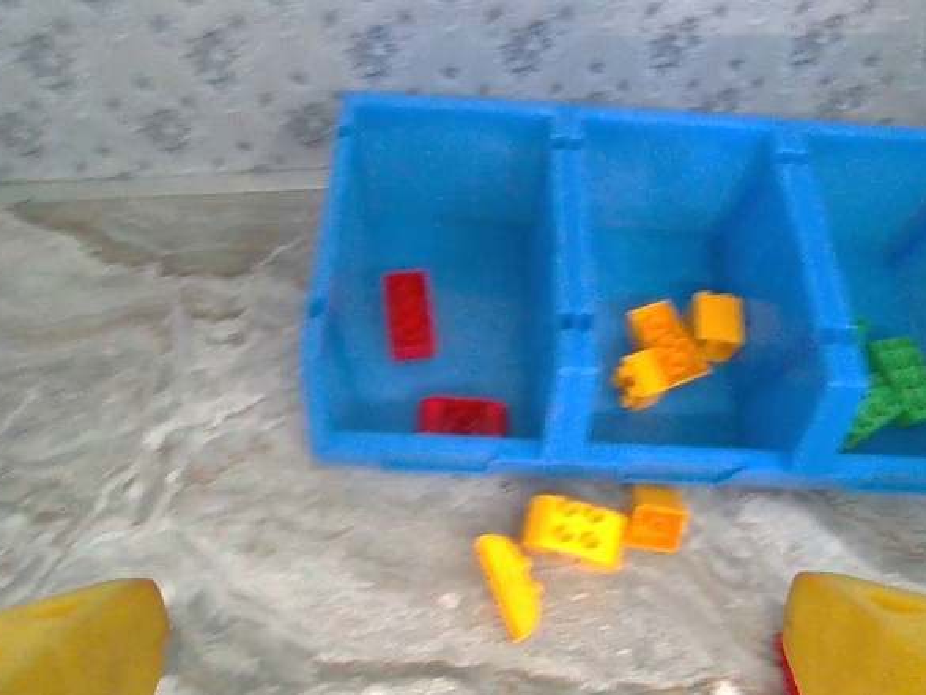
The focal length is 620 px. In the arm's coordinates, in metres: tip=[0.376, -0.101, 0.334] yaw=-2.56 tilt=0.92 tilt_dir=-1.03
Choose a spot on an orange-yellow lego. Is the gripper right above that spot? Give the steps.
Orange-yellow lego: pixel (583, 531)
Spot straight below the gripper: (442, 675)
Offset right in the image ~ 0.084 m
Offset up in the image ~ 0.078 m
Image right, in the arm's axes = (cos(yaw), sin(yaw)) = (cos(-2.56), sin(-2.56)) = (-0.836, -0.549)
Image up, in the arm's axes = (-sin(yaw), cos(yaw)) = (0.549, -0.836)
Move = offset right * image right + offset up * image up = 0.084 * (-0.836, -0.549) + 0.078 * (0.549, -0.836) = (-0.027, -0.111) m
Goal = tip + move = (0.376, -0.101) + (-0.027, -0.111) = (0.349, -0.212) m
Distance to move = sqrt((-0.027)**2 + (-0.111)**2) = 0.114 m
Lined up (within 0.02 m)? 0.114 >= 0.02, so no
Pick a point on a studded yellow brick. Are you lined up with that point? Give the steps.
Studded yellow brick: pixel (715, 315)
Spot straight below the gripper: (442, 675)
Offset right in the image ~ 0.193 m
Offset up in the image ~ 0.235 m
Image right, in the arm's axes = (cos(yaw), sin(yaw)) = (cos(-2.56), sin(-2.56)) = (-0.836, -0.549)
Image up, in the arm's axes = (-sin(yaw), cos(yaw)) = (0.549, -0.836)
Move = offset right * image right + offset up * image up = 0.193 * (-0.836, -0.549) + 0.235 * (0.549, -0.836) = (-0.032, -0.302) m
Goal = tip + move = (0.376, -0.101) + (-0.032, -0.302) = (0.344, -0.403) m
Distance to move = sqrt((-0.032)**2 + (-0.302)**2) = 0.304 m
Lined up (within 0.02 m)? 0.304 >= 0.02, so no
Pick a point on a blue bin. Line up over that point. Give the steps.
Blue bin: pixel (551, 219)
Spot straight below the gripper: (442, 675)
Offset right in the image ~ 0.062 m
Offset up in the image ~ 0.257 m
Image right, in the arm's axes = (cos(yaw), sin(yaw)) = (cos(-2.56), sin(-2.56)) = (-0.836, -0.549)
Image up, in the arm's axes = (-sin(yaw), cos(yaw)) = (0.549, -0.836)
Move = offset right * image right + offset up * image up = 0.062 * (-0.836, -0.549) + 0.257 * (0.549, -0.836) = (0.089, -0.249) m
Goal = tip + move = (0.376, -0.101) + (0.089, -0.249) = (0.465, -0.350) m
Distance to move = sqrt(0.089**2 + (-0.249)**2) = 0.264 m
Lined up to begin with (within 0.02 m)? 0.264 >= 0.02, so no
